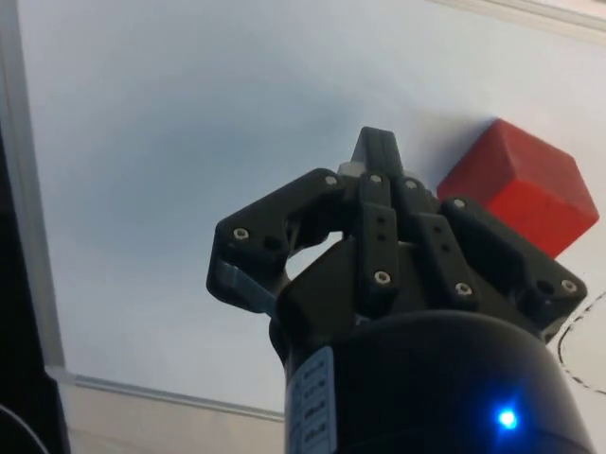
(1) Of the two, point (291, 125) and point (414, 31), which is closest to the camera? Reply in plain English.
Solution: Out of point (291, 125) and point (414, 31), closest to the camera is point (414, 31).
(2) the depth at the red cube near (519, 194)? Reply in plain English.
Solution: The estimated depth of the red cube near (519, 194) from the camera is 248 millimeters.
(3) How far does the camera sit from point (436, 402)? Reply in plain English.
Solution: The distance between the lens and point (436, 402) is 101 millimeters.
(4) Camera-wise, point (404, 63) or point (198, 307), which is closer? Reply in plain English.
Solution: Looking at point (404, 63) and point (198, 307), what sits nearer the lens is point (404, 63).
